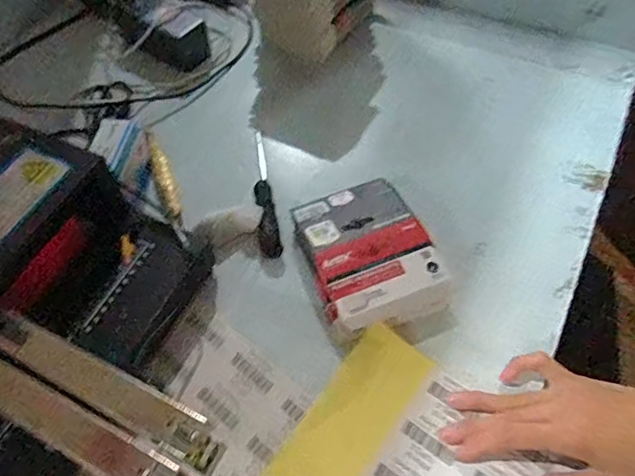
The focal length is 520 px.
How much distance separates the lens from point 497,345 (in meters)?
0.450

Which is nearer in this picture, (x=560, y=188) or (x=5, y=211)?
(x=5, y=211)

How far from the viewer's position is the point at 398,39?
679 mm

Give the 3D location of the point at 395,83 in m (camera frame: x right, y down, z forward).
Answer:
(0.094, -0.188, 0.640)

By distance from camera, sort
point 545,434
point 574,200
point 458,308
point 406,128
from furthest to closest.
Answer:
point 406,128 → point 574,200 → point 458,308 → point 545,434

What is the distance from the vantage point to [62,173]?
41.5 cm

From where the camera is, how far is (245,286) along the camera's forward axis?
486 millimetres

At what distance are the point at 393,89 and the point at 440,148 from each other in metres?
0.112

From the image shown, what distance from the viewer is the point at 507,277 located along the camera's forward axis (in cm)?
48.3

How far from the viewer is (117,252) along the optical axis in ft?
1.466

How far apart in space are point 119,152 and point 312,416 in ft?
1.039

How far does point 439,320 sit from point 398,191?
0.137 metres

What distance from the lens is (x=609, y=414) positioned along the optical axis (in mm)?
372

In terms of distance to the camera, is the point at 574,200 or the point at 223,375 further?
the point at 574,200

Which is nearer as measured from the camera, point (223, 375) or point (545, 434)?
point (545, 434)

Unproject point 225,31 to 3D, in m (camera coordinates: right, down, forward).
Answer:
(-0.125, -0.281, 0.698)

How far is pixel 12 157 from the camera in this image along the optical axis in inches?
16.70

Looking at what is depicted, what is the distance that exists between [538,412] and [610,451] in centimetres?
4.8

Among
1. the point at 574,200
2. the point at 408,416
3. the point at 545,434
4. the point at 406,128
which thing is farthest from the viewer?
the point at 406,128

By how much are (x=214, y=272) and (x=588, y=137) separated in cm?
42.5

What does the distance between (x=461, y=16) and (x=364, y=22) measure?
131 mm

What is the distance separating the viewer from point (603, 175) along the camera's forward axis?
549mm

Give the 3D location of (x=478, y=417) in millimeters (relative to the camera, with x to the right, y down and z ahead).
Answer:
(126, 142, 415)
